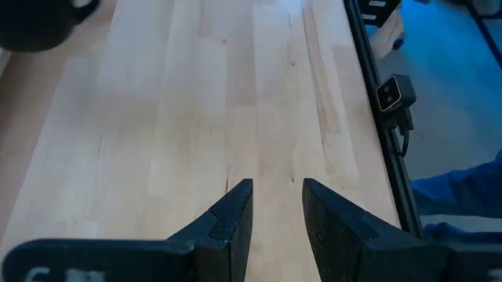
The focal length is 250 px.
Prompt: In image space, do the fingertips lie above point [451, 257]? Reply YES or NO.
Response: YES.

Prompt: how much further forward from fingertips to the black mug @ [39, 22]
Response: 16.8 cm.

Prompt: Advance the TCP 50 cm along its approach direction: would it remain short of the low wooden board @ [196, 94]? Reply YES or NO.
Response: NO.

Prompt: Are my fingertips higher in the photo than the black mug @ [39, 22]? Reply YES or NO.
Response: NO.

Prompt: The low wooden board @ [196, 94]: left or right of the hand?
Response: Going by the photo, left.

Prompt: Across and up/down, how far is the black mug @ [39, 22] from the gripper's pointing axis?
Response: Shift 21.5 cm to the left and 8.3 cm up.

